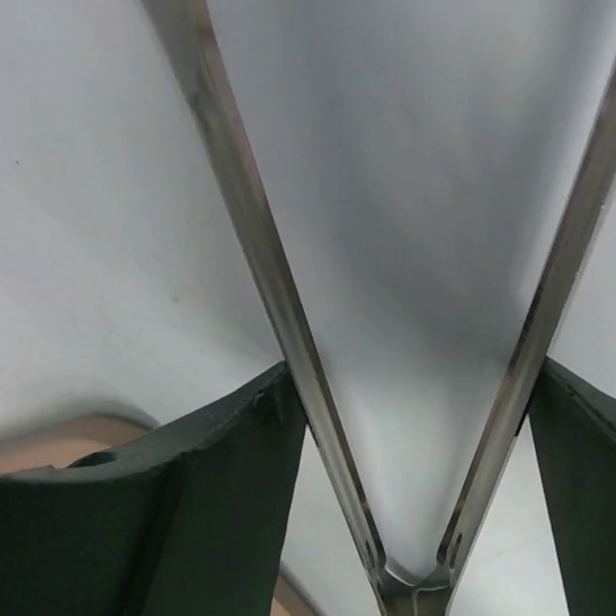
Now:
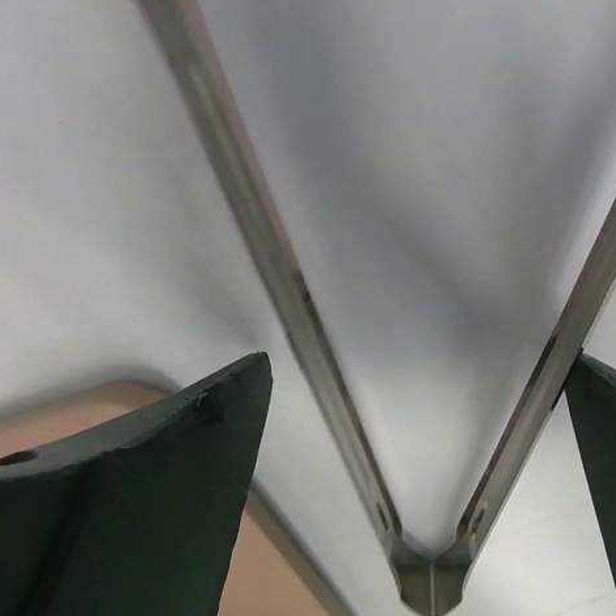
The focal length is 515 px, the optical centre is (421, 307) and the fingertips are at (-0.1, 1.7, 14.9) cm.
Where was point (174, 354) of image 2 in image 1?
[154, 384]
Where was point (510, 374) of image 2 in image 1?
[480, 393]
